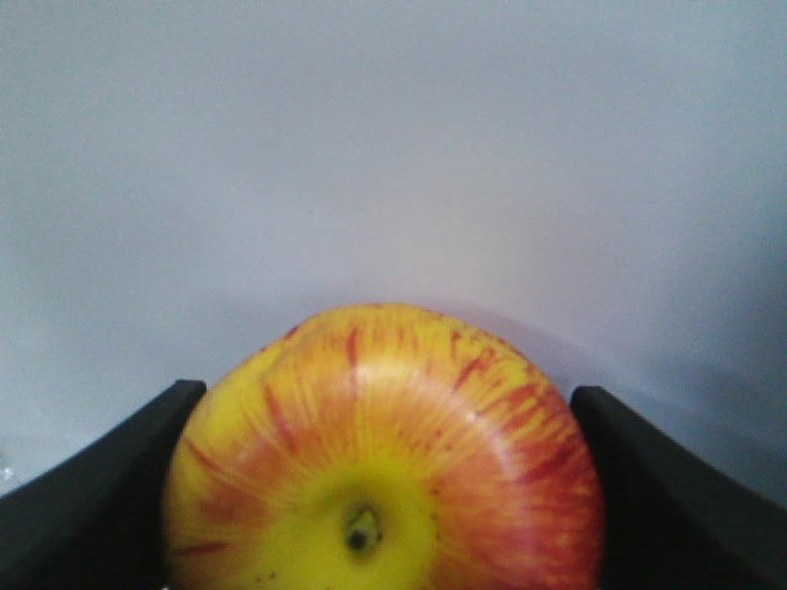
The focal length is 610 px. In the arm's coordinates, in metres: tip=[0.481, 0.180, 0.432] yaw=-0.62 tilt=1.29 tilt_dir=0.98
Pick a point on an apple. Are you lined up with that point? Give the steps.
Apple: at (380, 455)
Going straight down, the gripper lands at: (394, 430)
Offset right in the image ≈ 0.000 m
Offset up in the image ≈ -0.022 m
Image right, in the arm's axes = (cos(yaw), sin(yaw)) = (cos(-0.62), sin(-0.62)) = (0.814, -0.581)
Image up, in the arm's axes = (-sin(yaw), cos(yaw)) = (0.581, 0.814)
Move = offset right × image right + offset up × image up = 0.000 × (0.814, -0.581) + (-0.022) × (0.581, 0.814) = (-0.013, -0.018) m
Goal = tip + move = (0.481, 0.180) + (-0.013, -0.018) = (0.468, 0.162) m
Distance to move = √((-0.013)² + (-0.018)²) = 0.022 m
Lined up (within 0.02 m)? 0.022 ≥ 0.02, so no
